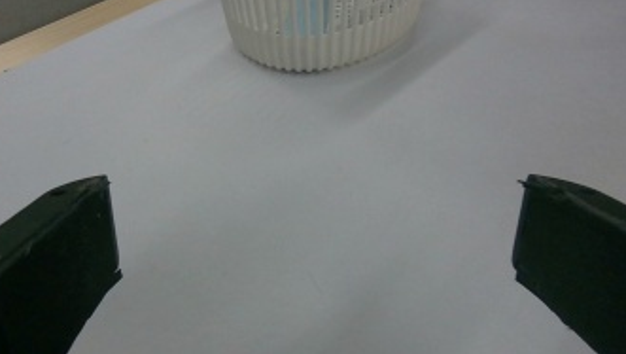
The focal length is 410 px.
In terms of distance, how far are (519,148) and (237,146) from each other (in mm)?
157

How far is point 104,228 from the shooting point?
0.077 metres

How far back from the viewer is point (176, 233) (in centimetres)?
20.1

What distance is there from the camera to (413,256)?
19.0 cm

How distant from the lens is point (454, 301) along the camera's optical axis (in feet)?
0.577

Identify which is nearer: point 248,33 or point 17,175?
point 17,175

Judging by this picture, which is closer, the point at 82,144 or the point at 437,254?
the point at 437,254

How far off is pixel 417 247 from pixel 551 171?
3.42 inches

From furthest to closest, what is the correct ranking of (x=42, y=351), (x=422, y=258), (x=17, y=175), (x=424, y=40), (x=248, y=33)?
(x=424, y=40) > (x=248, y=33) > (x=17, y=175) > (x=422, y=258) > (x=42, y=351)

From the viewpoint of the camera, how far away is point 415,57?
29.0cm

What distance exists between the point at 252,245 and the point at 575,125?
0.632 feet

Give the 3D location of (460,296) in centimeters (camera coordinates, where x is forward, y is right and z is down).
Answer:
(17.8, 6.1, 4.9)

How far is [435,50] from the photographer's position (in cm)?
29.5

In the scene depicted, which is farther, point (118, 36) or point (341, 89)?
point (118, 36)

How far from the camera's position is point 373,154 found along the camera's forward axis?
23.2cm

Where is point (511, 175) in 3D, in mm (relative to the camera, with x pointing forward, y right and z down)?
(220, 102, -1)

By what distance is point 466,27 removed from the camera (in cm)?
31.3

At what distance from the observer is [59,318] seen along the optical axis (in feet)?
0.218

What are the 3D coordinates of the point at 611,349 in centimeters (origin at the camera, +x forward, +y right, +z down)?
(6.7, 4.5, 2.6)

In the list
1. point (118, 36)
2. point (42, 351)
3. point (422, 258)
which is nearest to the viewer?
point (42, 351)

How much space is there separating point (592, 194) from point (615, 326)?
0.021 metres

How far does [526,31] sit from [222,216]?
257mm
